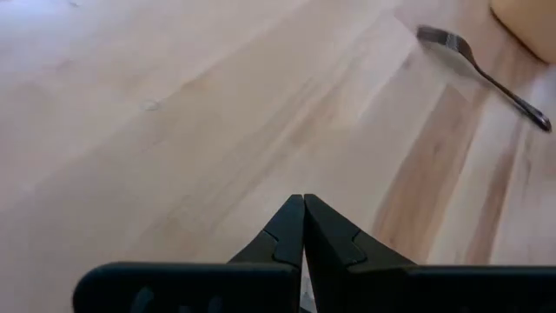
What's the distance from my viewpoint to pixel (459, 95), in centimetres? It's roughly 25.2 centimetres from the lens.
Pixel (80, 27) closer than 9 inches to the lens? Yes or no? Yes.
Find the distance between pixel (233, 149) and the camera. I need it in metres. Pixel (233, 149) sits about 0.154 metres away.
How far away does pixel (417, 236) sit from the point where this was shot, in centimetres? That's 17.7 centimetres.
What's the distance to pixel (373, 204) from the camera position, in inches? Looks like 6.8 inches.
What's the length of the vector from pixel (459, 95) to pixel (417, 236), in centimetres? Best guess: 15.1 centimetres.
